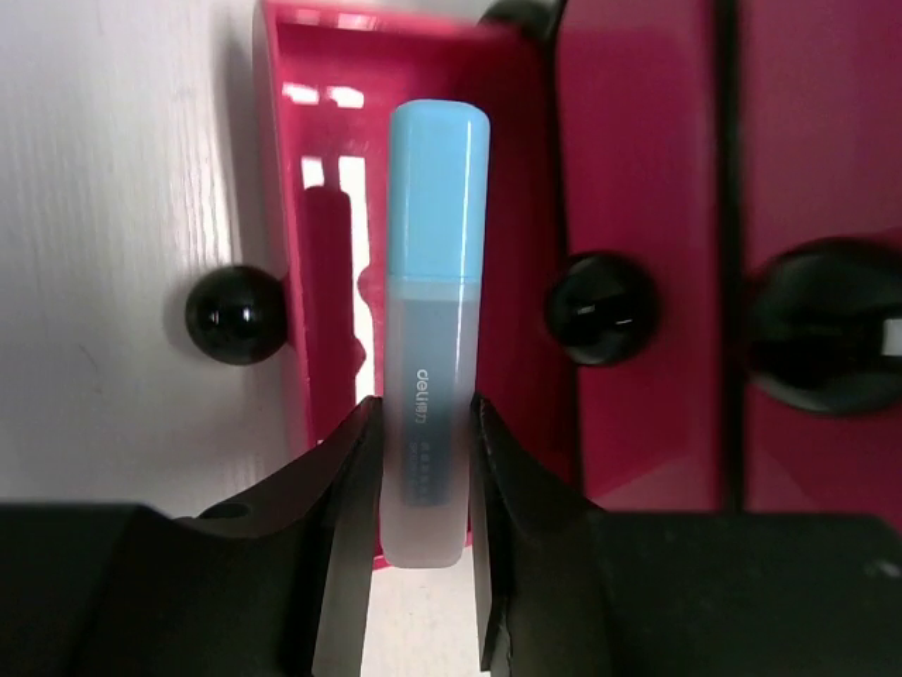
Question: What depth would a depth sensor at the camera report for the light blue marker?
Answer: 0.125 m.

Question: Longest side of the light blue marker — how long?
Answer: 0.111 m.

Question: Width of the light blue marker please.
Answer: 0.021 m.

